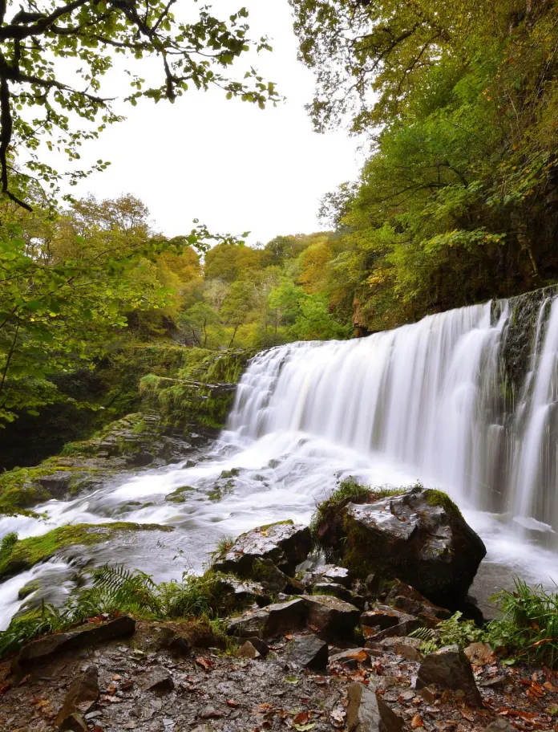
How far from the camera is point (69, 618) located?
3031 millimetres

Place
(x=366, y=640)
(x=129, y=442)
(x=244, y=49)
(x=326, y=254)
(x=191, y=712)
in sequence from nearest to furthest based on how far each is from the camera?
1. (x=191, y=712)
2. (x=244, y=49)
3. (x=366, y=640)
4. (x=129, y=442)
5. (x=326, y=254)

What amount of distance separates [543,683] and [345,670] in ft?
4.16

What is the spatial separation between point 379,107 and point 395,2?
228 centimetres

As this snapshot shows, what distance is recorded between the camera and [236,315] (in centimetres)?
2800

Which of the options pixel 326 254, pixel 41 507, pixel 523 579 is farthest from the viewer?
pixel 326 254

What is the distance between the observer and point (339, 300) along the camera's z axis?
19688 millimetres

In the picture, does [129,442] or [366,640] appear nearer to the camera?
[366,640]

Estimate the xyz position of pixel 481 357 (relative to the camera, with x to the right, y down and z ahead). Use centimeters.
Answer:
(423, -18, 767)

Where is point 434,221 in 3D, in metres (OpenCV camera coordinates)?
(4.39, -4.05, 10.33)

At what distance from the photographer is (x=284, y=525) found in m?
5.21

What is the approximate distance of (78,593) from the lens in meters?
3.93

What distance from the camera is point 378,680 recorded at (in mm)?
2449

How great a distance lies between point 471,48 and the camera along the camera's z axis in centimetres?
808

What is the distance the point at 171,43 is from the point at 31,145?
8.36ft

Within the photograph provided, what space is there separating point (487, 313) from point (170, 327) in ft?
77.7

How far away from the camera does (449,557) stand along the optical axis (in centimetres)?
407

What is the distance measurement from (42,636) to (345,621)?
2.27 meters

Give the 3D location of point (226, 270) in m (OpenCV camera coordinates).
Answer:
(-5.90, -10.68, 41.25)

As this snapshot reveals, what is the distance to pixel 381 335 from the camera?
1216cm

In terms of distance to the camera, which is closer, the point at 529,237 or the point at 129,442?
the point at 529,237

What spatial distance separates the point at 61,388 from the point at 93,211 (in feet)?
42.0

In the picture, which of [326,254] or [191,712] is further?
[326,254]
